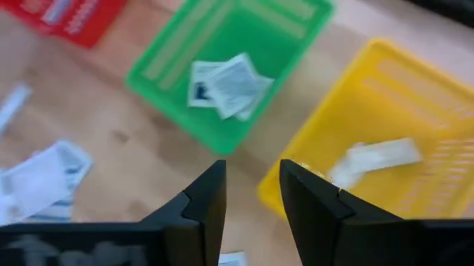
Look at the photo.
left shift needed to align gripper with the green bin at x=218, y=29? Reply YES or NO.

YES

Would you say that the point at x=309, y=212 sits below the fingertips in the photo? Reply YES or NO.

YES

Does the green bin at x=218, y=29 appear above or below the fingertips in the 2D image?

above

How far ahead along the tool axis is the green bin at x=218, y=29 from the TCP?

0.180m

